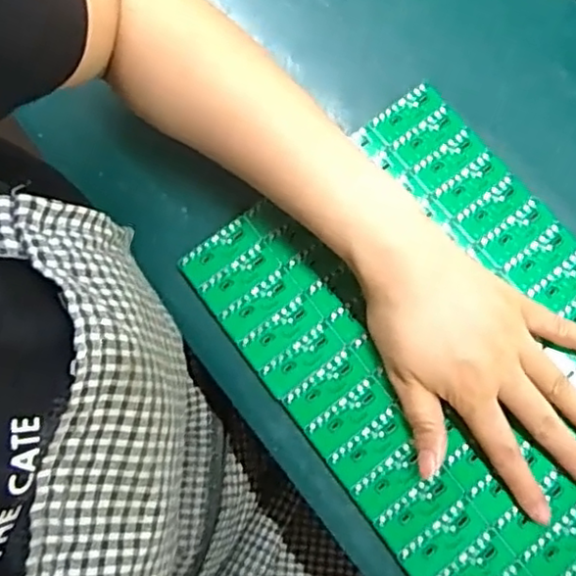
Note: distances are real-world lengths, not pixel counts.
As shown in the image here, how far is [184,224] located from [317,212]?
0.104m

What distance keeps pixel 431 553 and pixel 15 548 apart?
201 mm

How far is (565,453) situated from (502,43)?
260 millimetres

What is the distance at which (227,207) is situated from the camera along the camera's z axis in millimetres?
388

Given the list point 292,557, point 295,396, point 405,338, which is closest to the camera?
point 405,338

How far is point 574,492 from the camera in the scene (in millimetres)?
330

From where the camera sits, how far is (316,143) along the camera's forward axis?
0.328m

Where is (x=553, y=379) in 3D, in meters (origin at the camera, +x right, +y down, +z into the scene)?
(0.142, 0.048, 0.326)

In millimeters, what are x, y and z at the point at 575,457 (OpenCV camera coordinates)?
(150, 88, 322)

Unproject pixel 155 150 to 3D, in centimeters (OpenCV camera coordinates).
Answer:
(-8.2, -8.7, 40.1)

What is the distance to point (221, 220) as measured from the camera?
388mm

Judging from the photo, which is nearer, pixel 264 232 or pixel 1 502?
pixel 1 502

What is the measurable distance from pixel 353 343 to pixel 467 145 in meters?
0.141

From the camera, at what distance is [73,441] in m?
0.247

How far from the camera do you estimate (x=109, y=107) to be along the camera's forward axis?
0.408m

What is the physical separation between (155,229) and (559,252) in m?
0.244

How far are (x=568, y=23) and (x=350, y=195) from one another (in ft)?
0.690

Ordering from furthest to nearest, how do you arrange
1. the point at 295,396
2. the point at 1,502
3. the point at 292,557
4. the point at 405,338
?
1. the point at 292,557
2. the point at 295,396
3. the point at 405,338
4. the point at 1,502

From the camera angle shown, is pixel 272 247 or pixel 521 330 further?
pixel 272 247

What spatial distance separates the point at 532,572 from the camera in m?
0.327

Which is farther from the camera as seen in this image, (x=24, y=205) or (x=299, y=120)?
(x=299, y=120)

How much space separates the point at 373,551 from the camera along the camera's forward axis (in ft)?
1.120

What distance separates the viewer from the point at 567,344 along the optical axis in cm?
33.3
